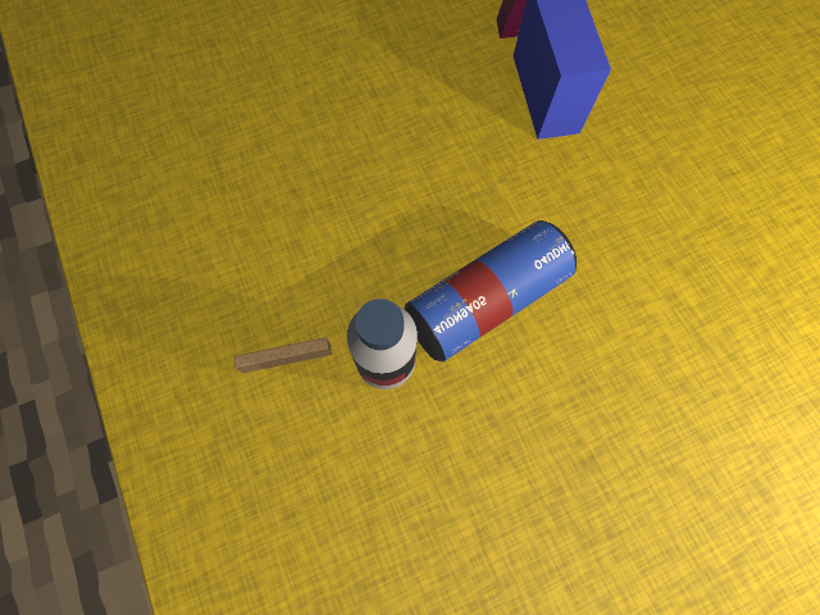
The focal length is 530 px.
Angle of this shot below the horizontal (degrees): 71°
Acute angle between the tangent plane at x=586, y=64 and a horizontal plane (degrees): 0°
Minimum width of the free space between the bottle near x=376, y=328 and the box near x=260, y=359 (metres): 0.019 metres
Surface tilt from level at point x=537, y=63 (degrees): 90°
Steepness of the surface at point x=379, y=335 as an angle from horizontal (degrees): 0°
